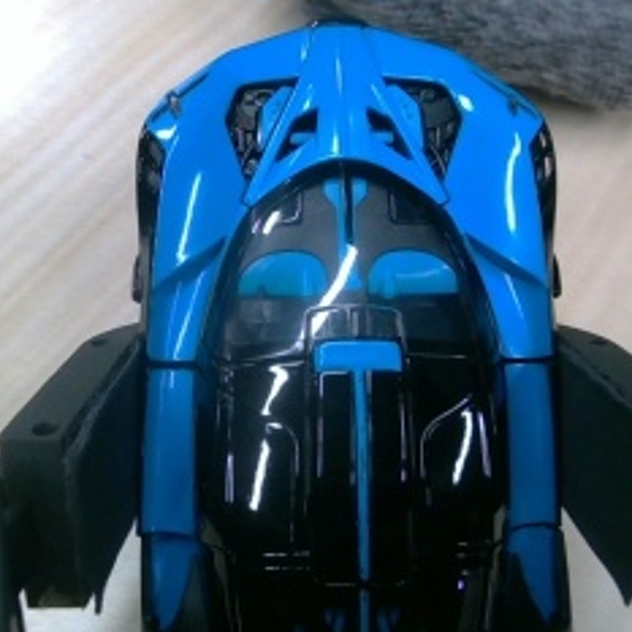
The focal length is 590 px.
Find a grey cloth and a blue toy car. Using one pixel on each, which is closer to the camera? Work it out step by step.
Grey cloth: at (573, 47), depth ≈ 14.8 cm
Blue toy car: at (345, 272), depth ≈ 8.3 cm
Depths: 8.3 < 14.8
Closer to the camera: blue toy car
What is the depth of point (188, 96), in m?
0.09
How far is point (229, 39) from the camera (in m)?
0.16
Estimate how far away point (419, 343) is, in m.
0.08
